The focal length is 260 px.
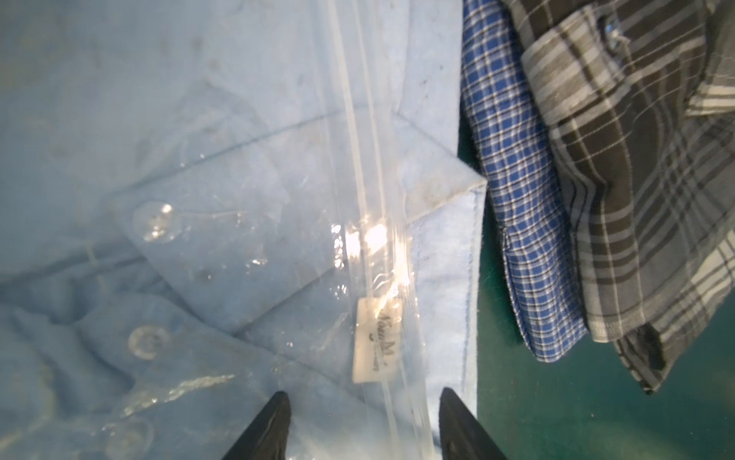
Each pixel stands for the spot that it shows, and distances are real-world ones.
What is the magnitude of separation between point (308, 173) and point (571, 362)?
0.604 ft

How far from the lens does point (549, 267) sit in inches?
4.89

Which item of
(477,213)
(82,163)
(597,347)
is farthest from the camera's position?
(597,347)

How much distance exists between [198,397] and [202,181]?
0.069 meters

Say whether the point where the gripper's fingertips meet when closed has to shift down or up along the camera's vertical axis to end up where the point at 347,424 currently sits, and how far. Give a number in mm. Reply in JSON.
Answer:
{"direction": "down", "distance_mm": 27}

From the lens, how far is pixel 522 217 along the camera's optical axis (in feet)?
0.387

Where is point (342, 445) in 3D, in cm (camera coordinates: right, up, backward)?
(-0.9, -8.4, -11.0)

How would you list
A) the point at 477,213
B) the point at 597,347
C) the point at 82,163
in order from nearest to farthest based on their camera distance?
the point at 82,163
the point at 477,213
the point at 597,347

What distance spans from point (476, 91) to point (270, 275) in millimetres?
106

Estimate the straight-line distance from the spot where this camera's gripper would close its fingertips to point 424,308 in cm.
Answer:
3.8

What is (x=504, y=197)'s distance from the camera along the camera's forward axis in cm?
11.6

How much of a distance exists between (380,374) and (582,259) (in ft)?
0.340

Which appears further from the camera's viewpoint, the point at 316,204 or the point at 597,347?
the point at 597,347

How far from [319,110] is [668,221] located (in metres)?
0.160

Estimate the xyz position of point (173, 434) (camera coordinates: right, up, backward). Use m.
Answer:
(-0.065, -0.064, -0.088)

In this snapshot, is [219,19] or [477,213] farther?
[477,213]

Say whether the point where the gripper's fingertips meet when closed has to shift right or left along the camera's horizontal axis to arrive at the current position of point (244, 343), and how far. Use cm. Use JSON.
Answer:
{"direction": "left", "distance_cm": 4.3}

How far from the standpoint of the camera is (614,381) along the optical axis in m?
0.169

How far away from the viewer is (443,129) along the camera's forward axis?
0.106 meters

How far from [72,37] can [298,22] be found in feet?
0.207

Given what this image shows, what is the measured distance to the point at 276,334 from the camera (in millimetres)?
97

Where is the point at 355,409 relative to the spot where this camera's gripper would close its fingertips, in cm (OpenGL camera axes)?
(-0.4, -2.2, -1.8)

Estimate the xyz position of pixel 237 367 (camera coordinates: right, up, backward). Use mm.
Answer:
(-45, -45, -92)

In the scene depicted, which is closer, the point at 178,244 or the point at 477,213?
the point at 178,244

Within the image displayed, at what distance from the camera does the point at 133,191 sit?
3.08 inches

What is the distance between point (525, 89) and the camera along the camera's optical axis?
0.333 ft

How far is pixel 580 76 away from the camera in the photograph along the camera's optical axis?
9.3 cm
